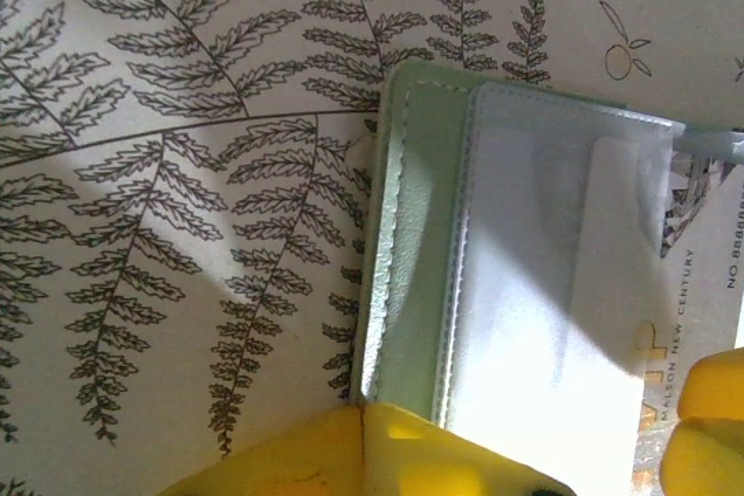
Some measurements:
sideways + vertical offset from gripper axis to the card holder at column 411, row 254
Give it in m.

0.008 metres right, 0.029 metres up

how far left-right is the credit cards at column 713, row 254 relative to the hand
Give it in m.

0.082 metres right

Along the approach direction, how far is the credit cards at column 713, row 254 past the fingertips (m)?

roughly 0.040 metres

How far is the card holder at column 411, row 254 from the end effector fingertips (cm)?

roughly 3.3 centimetres

